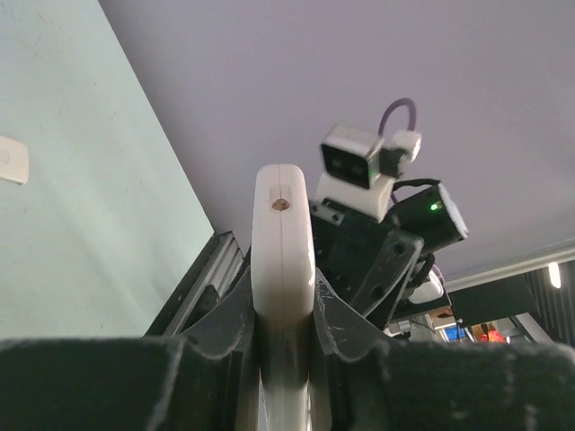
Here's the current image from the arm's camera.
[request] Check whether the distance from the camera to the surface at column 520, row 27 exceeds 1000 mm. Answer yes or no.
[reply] No.
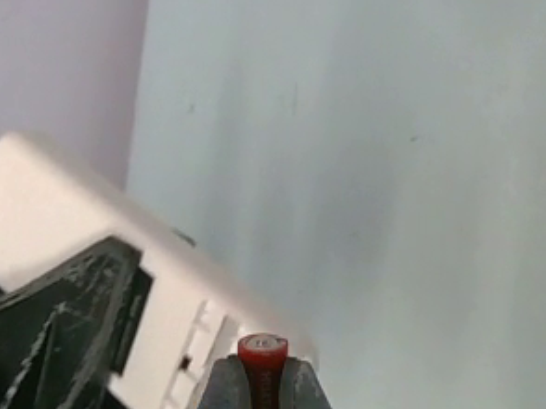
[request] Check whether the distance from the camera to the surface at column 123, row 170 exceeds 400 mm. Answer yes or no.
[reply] Yes.
